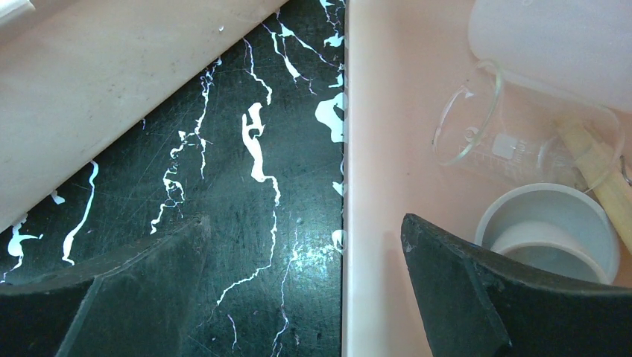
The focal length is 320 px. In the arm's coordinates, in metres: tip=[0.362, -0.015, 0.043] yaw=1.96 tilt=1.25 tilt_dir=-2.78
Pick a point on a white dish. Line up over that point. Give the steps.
White dish: at (548, 227)
Going straight down, the gripper lands at: (301, 232)
Offset right in the image ≈ 0.119 m
Offset up in the image ≈ -0.002 m
Image right, in the arm's axes = (cos(yaw), sin(yaw)) = (cos(1.96), sin(1.96)) = (-0.379, 0.925)
Image up, in the arm's axes = (-sin(yaw), cos(yaw)) = (-0.925, -0.379)
Move = offset right * image right + offset up * image up = 0.119 * (-0.379, 0.925) + (-0.002) * (-0.925, -0.379) = (-0.043, 0.111) m
New position = tip + move = (0.362, -0.015) + (-0.043, 0.111) = (0.319, 0.096) m
Length of the move = sqrt((-0.043)^2 + 0.111^2) = 0.119 m
Lined up already (within 0.02 m)? 0.119 >= 0.02, so no
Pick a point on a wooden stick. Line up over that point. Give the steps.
Wooden stick: at (600, 171)
Going straight down, the gripper lands at: (301, 232)
Offset right in the image ≈ 0.158 m
Offset up in the image ≈ 0.029 m
Image right, in the arm's axes = (cos(yaw), sin(yaw)) = (cos(1.96), sin(1.96)) = (-0.379, 0.925)
Image up, in the arm's axes = (-sin(yaw), cos(yaw)) = (-0.925, -0.379)
Move = offset right * image right + offset up * image up = 0.158 * (-0.379, 0.925) + 0.029 * (-0.925, -0.379) = (-0.087, 0.135) m
New position = tip + move = (0.362, -0.015) + (-0.087, 0.135) = (0.275, 0.120) m
Length of the move = sqrt((-0.087)^2 + 0.135^2) = 0.161 m
Lined up already (within 0.02 m)? 0.161 >= 0.02, so no
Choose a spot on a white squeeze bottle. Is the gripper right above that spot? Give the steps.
White squeeze bottle: at (552, 37)
Going straight down, the gripper lands at: (301, 232)
Offset right in the image ≈ 0.160 m
Offset up in the image ≈ 0.124 m
Image right, in the arm's axes = (cos(yaw), sin(yaw)) = (cos(1.96), sin(1.96)) = (-0.379, 0.925)
Image up, in the arm's axes = (-sin(yaw), cos(yaw)) = (-0.925, -0.379)
Move = offset right * image right + offset up * image up = 0.160 * (-0.379, 0.925) + 0.124 * (-0.925, -0.379) = (-0.175, 0.101) m
New position = tip + move = (0.362, -0.015) + (-0.175, 0.101) = (0.187, 0.086) m
Length of the move = sqrt((-0.175)^2 + 0.101^2) = 0.202 m
Lined up (within 0.02 m)? 0.202 >= 0.02, so no
